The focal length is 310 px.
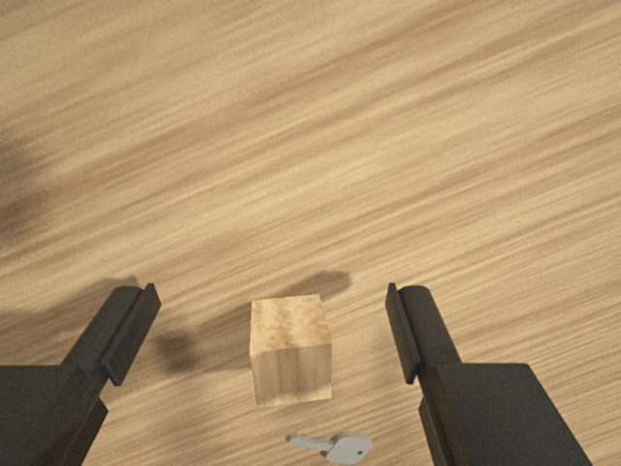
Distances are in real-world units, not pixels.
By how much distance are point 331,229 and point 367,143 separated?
35 millimetres

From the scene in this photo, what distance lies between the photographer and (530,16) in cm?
10.2

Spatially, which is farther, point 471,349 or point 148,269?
point 471,349

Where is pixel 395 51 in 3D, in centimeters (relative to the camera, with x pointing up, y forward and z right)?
(5.8, 10.1, 2.7)

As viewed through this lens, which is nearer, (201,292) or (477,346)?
(201,292)

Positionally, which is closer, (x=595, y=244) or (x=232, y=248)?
(x=232, y=248)

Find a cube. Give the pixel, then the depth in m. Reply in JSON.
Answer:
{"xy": [290, 350], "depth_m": 0.111}

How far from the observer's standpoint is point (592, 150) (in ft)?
0.414

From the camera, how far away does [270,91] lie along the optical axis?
0.101 m

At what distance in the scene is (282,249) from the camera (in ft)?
0.413

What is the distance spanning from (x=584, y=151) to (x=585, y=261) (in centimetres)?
5.8

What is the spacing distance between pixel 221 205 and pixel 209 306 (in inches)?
1.81

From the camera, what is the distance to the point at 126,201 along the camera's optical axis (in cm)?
10.9

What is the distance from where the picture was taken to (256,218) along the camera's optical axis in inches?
4.68

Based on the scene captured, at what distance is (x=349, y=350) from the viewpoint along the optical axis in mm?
156

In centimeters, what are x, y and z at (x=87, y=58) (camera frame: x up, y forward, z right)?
(5.0, 9.0, -6.4)

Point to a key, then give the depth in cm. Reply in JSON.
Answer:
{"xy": [338, 447], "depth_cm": 18.3}

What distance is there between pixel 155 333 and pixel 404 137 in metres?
0.128

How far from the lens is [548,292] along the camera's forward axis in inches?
6.20
